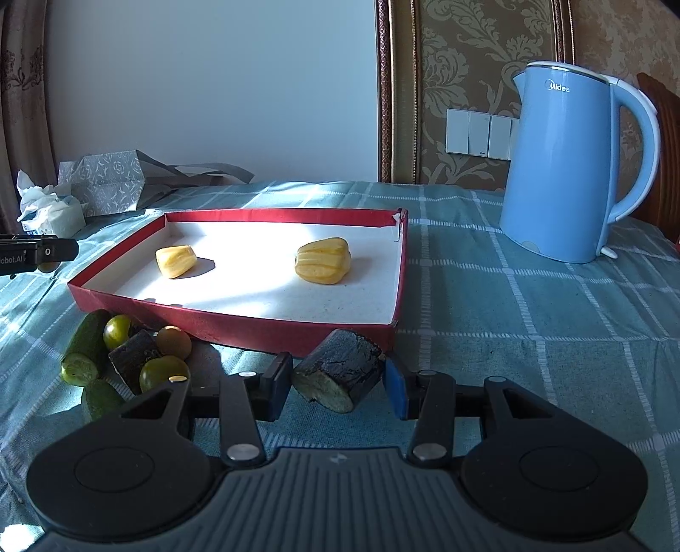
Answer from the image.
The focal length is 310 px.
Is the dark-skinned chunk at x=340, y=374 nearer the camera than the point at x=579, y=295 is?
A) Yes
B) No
A
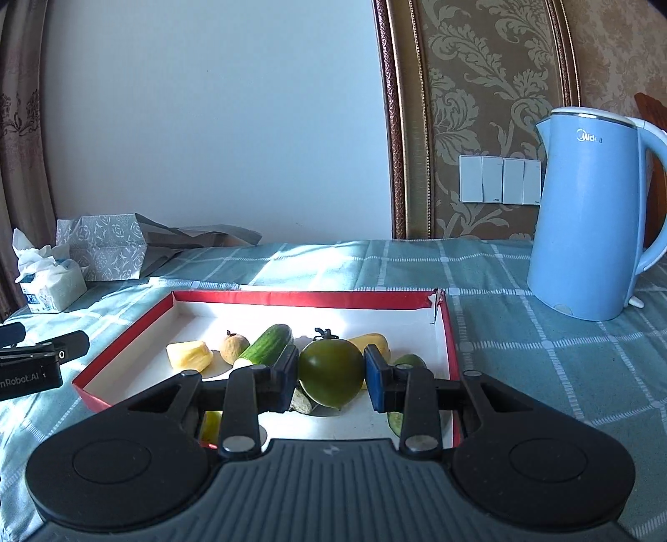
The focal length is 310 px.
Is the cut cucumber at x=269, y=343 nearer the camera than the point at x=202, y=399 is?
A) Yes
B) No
B
